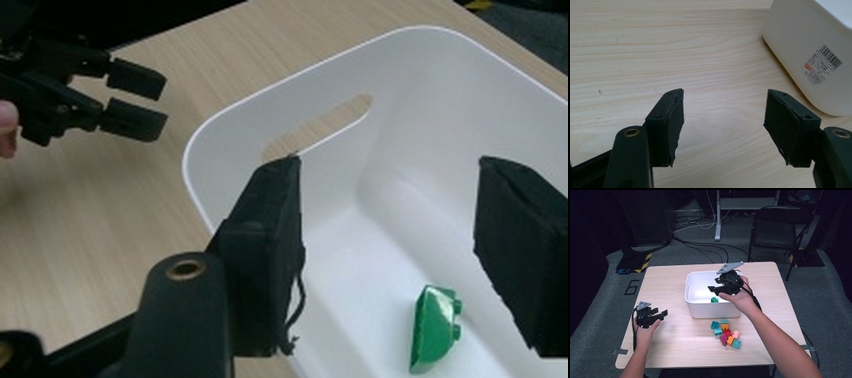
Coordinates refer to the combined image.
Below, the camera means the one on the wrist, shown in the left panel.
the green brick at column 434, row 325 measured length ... 4.5 centimetres.
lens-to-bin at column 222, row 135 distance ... 22.7 centimetres.
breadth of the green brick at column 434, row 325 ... 2.8 centimetres.
